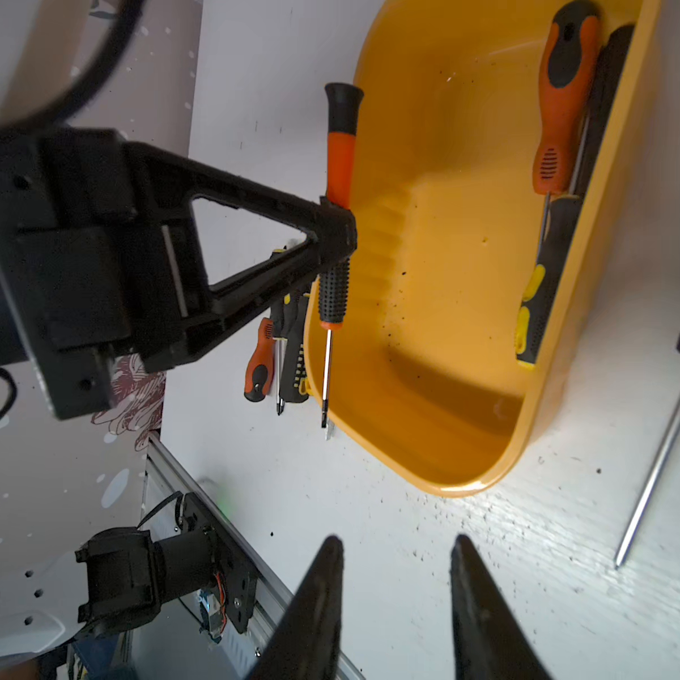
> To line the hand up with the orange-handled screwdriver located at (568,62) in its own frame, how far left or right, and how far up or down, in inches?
right: 3.3 in, up: 4.6 in
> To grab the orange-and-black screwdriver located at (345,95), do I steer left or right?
left
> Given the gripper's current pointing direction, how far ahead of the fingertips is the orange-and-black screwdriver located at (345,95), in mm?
105 mm
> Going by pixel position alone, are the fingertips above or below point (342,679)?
above
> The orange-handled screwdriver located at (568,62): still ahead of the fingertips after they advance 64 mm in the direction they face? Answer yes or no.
yes
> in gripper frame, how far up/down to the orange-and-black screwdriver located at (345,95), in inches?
up: 3.9 in
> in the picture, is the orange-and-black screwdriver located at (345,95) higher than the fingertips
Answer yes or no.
yes
